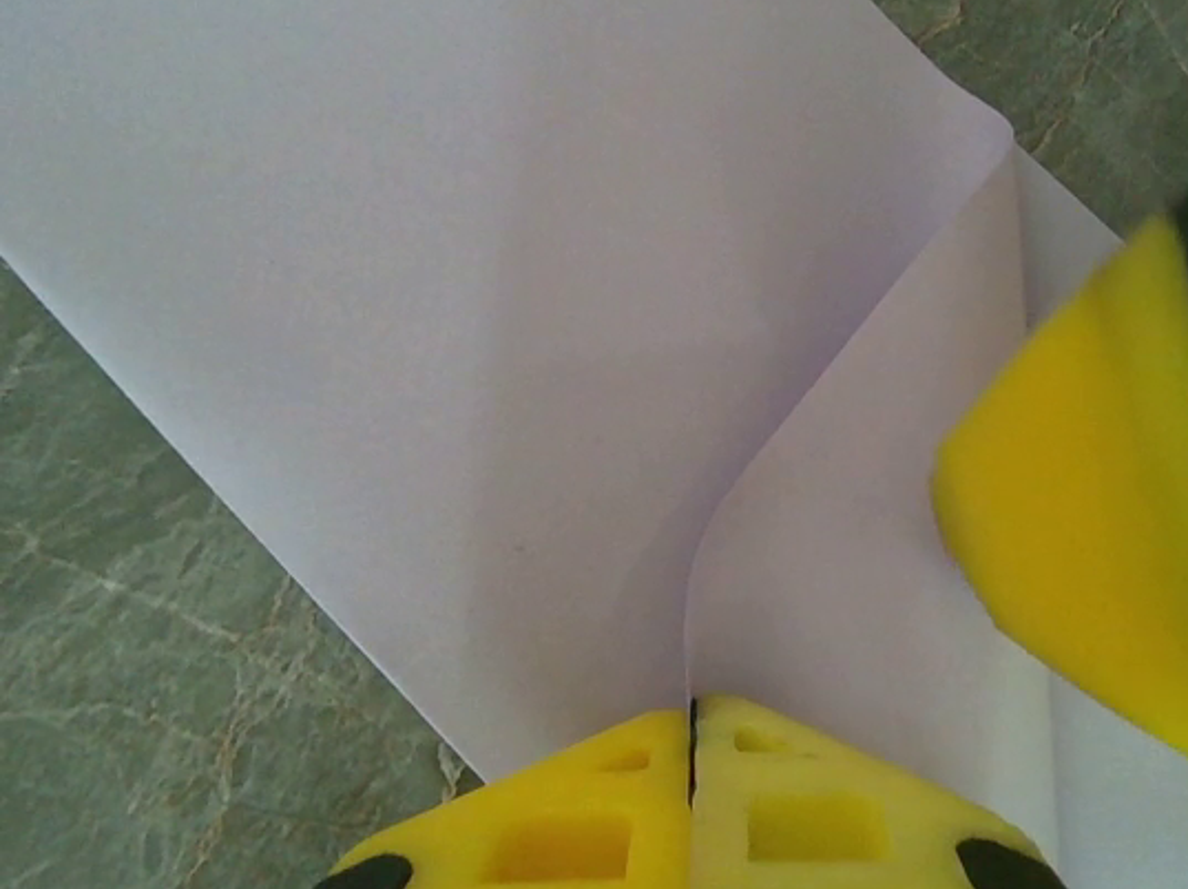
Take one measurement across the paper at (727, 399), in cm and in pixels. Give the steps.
Real size ≈ 9.9 cm
Opposite edges: (411, 697), (1010, 135)
Size in the image = √((1010 - 411)² + (697 - 135)²) = 821 px
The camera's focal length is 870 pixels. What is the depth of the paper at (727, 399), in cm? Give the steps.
Depth = focal length × real size / size in the image = 870 × 9.9 / 821 = 10.5 cm
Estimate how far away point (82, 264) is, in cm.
9.0
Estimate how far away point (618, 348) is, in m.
0.099
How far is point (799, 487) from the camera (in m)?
0.100
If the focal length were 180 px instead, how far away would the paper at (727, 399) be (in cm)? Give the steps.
Depth = focal length × real size / size in the image = 180 × 9.9 / 821 = 2.2 cm
